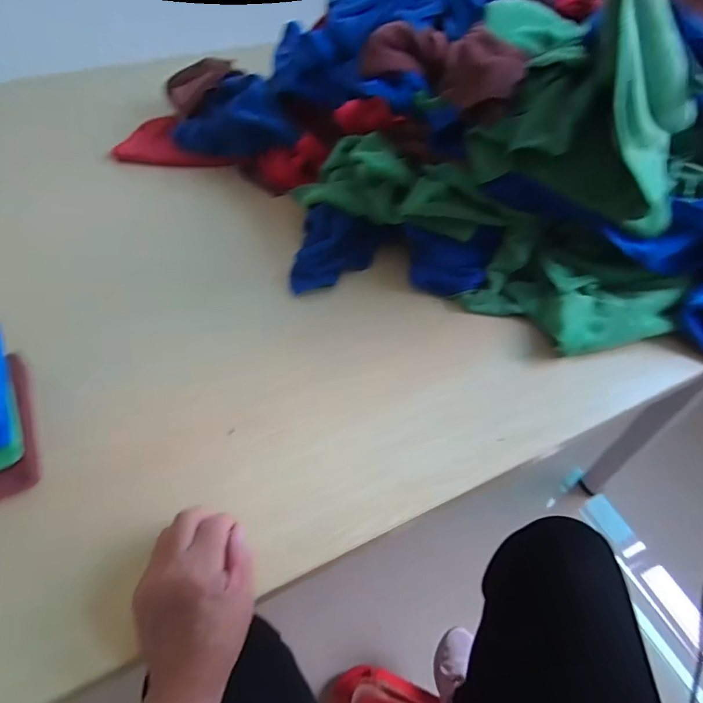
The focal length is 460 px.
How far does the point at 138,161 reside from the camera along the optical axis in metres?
0.819

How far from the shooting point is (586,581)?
1.768ft

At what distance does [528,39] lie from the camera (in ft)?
2.173

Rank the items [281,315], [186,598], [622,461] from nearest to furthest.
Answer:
[186,598]
[281,315]
[622,461]

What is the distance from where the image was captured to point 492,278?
57.4cm

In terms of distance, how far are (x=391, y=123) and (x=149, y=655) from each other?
62.4 centimetres

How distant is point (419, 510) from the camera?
419 millimetres

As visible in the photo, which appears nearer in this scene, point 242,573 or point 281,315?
point 242,573

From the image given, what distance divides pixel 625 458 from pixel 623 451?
18 millimetres

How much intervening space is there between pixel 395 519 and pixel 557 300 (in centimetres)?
32.7

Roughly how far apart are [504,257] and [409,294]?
127 mm

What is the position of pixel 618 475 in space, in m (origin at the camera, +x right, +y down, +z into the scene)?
(0.665, 0.308, 1.135)

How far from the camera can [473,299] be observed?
1.852ft

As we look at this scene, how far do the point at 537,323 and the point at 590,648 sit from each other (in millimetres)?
374

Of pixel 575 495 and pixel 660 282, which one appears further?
pixel 575 495

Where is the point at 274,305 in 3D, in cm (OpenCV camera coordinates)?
(-10.1, -6.0, 59.8)

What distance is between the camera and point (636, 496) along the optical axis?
1.119 m

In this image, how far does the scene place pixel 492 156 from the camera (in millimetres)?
533

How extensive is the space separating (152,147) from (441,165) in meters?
0.540

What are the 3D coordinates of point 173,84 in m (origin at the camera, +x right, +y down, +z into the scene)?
(-0.344, -0.515, 0.882)

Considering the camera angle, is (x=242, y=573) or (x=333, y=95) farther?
(x=333, y=95)

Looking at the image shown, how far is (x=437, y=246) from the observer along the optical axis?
0.588 metres

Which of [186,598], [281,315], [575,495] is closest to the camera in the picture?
[186,598]
